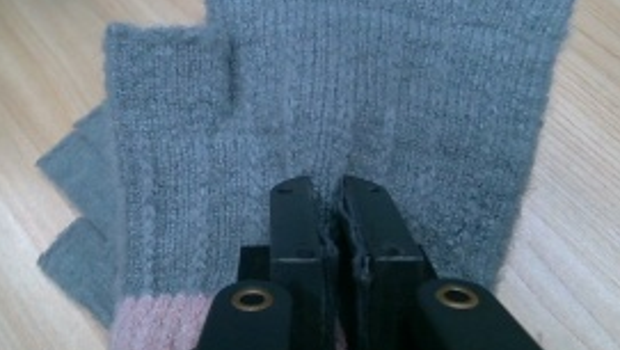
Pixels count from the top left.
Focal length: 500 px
Tell me: the point at 449,131 or the point at 550,122, which is nearer the camera?
The point at 449,131.
Tell me: the point at 99,191 or the point at 154,312, which is nearer the camera?
The point at 154,312.
What is the depth value of the point at 60,99?
23.9 centimetres.
